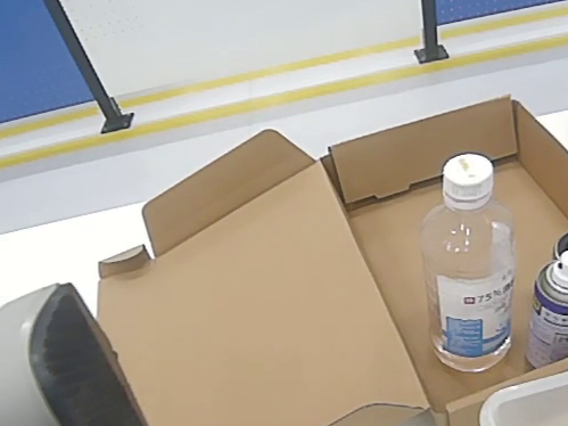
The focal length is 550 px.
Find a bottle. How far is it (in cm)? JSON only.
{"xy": [467, 277], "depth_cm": 36.7}
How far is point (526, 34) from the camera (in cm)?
239.9
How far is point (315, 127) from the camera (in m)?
2.16
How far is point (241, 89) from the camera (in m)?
2.44
